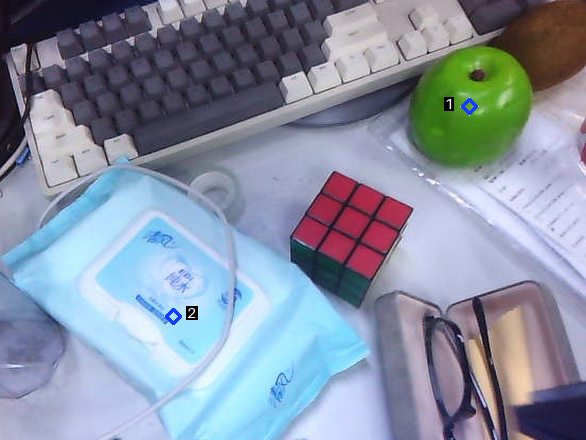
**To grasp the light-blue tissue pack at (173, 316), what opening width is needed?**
roughly 11.8 cm

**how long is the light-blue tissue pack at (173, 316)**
roughly 21.4 cm

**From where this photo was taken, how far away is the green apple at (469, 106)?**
roughly 31.2 cm

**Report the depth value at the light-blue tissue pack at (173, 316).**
roughly 30.2 cm

